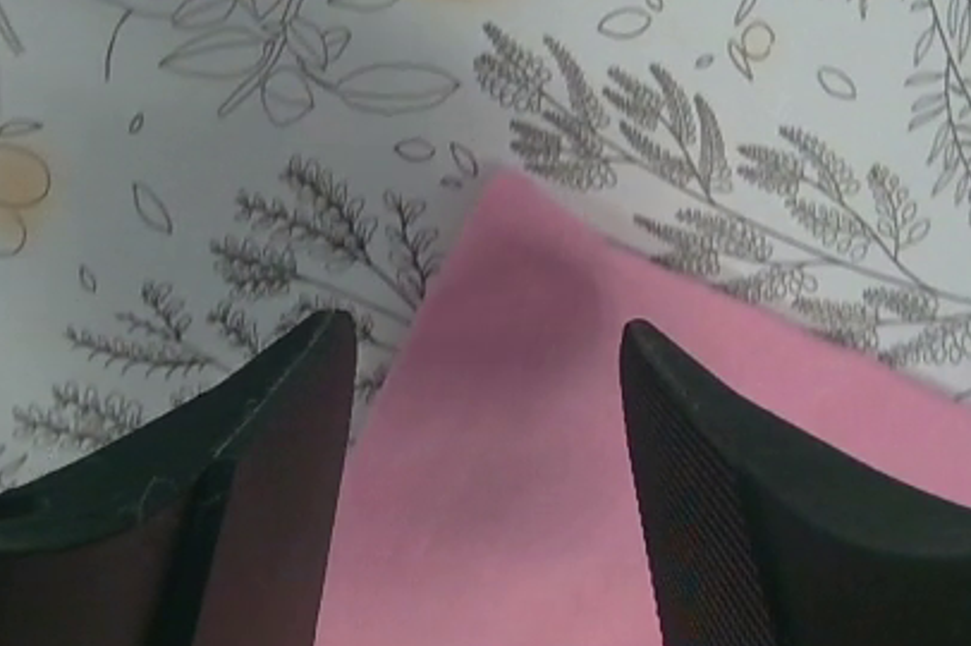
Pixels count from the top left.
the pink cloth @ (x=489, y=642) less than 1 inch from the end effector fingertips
no
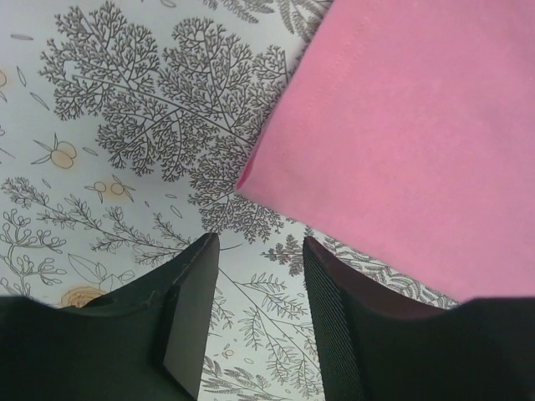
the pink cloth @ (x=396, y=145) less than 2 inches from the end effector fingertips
no
